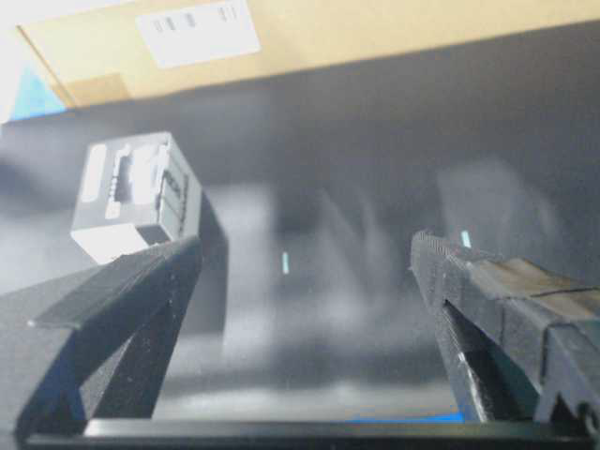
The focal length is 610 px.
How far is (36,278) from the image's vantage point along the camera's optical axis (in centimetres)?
36.4

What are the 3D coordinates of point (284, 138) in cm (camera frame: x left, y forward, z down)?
(0.7, 38.5, -6.0)

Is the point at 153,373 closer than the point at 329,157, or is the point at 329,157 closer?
the point at 153,373

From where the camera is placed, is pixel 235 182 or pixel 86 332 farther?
pixel 235 182

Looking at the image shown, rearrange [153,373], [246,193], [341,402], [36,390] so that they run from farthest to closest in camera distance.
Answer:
[246,193] → [341,402] → [153,373] → [36,390]

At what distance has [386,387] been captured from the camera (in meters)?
0.29

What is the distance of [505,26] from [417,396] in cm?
24.5

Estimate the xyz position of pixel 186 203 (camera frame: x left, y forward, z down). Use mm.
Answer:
(62, 342, -17)

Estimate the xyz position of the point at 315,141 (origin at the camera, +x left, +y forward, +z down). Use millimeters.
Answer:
(-12, 379, -58)

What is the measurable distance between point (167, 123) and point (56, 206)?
0.09m

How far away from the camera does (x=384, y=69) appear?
0.40 m

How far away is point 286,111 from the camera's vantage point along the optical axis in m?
0.40

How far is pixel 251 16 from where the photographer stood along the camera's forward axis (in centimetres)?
37.4

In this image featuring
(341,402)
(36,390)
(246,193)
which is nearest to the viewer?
(36,390)

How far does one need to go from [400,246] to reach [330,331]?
0.06m

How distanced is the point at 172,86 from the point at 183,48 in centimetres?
3.7

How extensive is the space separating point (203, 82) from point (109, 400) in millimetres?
341

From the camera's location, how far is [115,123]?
421 mm

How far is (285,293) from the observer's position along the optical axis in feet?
1.07

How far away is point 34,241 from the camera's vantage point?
1.246 feet

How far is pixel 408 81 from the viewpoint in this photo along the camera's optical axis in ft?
1.28

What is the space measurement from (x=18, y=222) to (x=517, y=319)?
36.6cm
